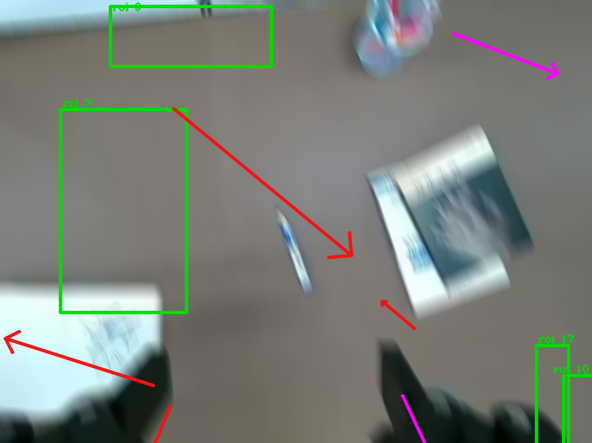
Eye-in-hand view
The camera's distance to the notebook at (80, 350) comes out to 595 millimetres.
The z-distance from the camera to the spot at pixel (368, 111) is 608 millimetres.
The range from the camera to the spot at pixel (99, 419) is 93 millimetres.
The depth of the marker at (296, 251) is 598 millimetres.
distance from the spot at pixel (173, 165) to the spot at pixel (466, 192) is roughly 491 millimetres
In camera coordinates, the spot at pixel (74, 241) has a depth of 598 millimetres.
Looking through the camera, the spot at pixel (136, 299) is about 599 millimetres away.
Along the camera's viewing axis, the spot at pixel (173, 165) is 600 millimetres out.
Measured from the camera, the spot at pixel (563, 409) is 634 millimetres away.
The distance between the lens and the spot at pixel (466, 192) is 591 millimetres.
